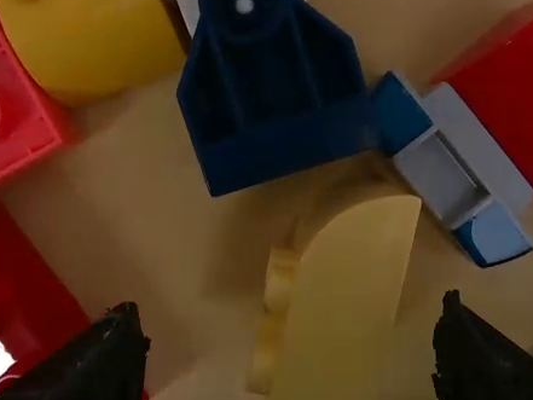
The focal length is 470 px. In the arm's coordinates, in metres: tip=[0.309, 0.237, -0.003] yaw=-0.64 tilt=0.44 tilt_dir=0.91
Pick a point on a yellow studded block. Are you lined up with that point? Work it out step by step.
Yellow studded block: pixel (68, 0)
Going straight down, the gripper lands at: (287, 331)
Error right in the image ~ -0.042 m
Error up in the image ~ 0.067 m
Image right, in the arm's axes = (cos(yaw), sin(yaw)) = (cos(-0.64), sin(-0.64)) = (0.802, -0.597)
Image up, in the arm's axes = (-sin(yaw), cos(yaw)) = (0.597, 0.802)
Move = error right * image right + error up * image up = -0.042 * (0.802, -0.597) + 0.067 * (0.597, 0.802) = (0.006, 0.079) m
Target = tip + move = (0.309, 0.237) + (0.006, 0.079) = (0.315, 0.316) m
Length of the move = sqrt(0.006**2 + 0.079**2) = 0.079 m
Lined up (within 0.02 m)? 0.079 >= 0.02, so no
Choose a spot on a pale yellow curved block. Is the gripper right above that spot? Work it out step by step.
Pale yellow curved block: pixel (342, 319)
Going straight down, the gripper lands at: (287, 331)
Error right in the image ~ 0.009 m
Error up in the image ~ 0.006 m
Image right, in the arm's axes = (cos(yaw), sin(yaw)) = (cos(-0.64), sin(-0.64)) = (0.802, -0.597)
Image up, in the arm's axes = (-sin(yaw), cos(yaw)) = (0.597, 0.802)
Move = error right * image right + error up * image up = 0.009 * (0.802, -0.597) + 0.006 * (0.597, 0.802) = (0.011, -0.001) m
Target = tip + move = (0.309, 0.237) + (0.011, -0.001) = (0.320, 0.236) m
Length of the move = sqrt(0.011**2 + (-0.001)**2) = 0.011 m
Lined up (within 0.02 m)? 0.011 < 0.02, so yes
